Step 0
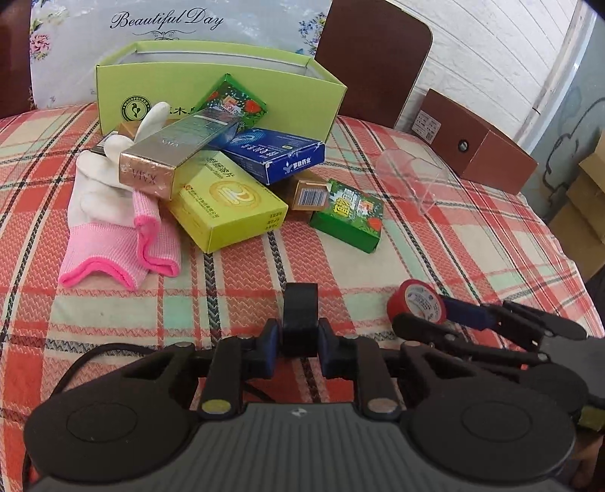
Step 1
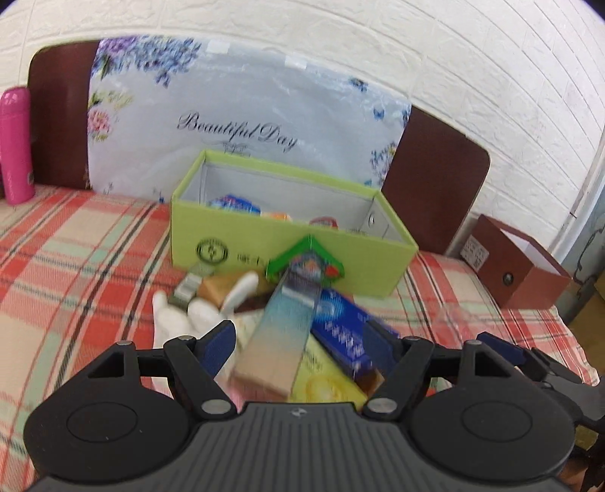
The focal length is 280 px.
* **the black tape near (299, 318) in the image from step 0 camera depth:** 5.6 inches
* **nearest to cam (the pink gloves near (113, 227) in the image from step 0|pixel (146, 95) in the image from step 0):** the pink gloves near (113, 227) in the image from step 0
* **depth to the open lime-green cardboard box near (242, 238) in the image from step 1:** 11.0 inches
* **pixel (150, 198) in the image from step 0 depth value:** 5.7 inches
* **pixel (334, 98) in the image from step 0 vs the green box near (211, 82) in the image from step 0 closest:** the green box near (211, 82) in the image from step 0
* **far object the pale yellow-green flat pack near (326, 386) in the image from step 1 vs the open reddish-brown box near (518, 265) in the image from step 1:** the open reddish-brown box
